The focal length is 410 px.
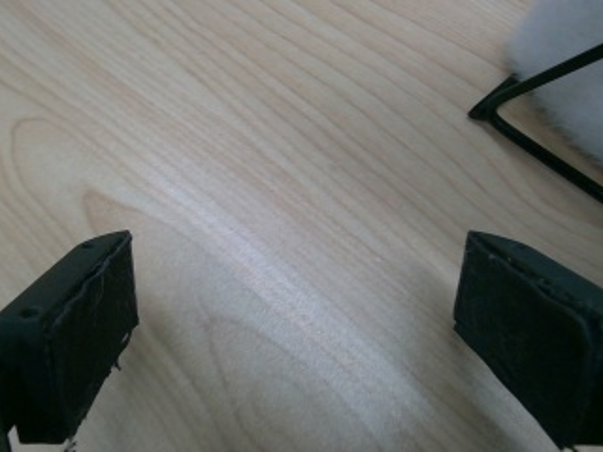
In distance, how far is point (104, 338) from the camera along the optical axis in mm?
74

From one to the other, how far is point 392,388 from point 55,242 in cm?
10.1

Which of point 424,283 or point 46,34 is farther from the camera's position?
point 46,34

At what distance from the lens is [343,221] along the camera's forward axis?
0.121m

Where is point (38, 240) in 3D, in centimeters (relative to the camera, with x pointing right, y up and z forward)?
(-7.7, -0.4, 11.3)

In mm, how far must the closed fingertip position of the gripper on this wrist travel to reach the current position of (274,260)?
7

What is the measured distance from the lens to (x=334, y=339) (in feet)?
0.347

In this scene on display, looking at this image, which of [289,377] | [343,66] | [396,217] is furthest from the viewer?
[343,66]

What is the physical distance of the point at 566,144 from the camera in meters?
0.136

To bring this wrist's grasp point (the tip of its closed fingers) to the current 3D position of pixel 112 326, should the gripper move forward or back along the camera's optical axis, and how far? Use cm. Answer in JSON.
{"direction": "back", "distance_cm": 3.6}

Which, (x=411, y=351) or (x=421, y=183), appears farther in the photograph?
(x=421, y=183)

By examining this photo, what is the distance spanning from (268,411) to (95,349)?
46mm

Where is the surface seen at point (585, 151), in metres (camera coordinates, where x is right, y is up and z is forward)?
(0.086, 0.023, 0.133)

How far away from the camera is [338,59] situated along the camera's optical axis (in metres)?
0.150

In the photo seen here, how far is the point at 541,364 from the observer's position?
2.81 inches

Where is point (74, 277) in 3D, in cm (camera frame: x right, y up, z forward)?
(-3.9, -0.9, 6.7)

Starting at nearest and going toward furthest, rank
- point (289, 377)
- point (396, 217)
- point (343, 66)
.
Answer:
point (289, 377), point (396, 217), point (343, 66)

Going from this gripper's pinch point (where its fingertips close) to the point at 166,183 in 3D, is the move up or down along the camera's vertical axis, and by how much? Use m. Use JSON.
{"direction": "up", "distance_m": 0.020}

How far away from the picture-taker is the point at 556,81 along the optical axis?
12.8 cm

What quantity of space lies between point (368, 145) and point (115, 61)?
98mm

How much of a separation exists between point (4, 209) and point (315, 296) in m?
0.098

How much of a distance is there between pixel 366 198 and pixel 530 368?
6.4cm

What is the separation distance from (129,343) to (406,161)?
97 millimetres

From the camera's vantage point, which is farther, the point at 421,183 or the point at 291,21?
the point at 291,21

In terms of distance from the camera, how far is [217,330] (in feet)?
0.344

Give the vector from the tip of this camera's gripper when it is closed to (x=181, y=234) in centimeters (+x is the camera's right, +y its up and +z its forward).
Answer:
(-3.2, 0.4, 0.4)

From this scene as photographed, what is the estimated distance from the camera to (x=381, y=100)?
0.142m
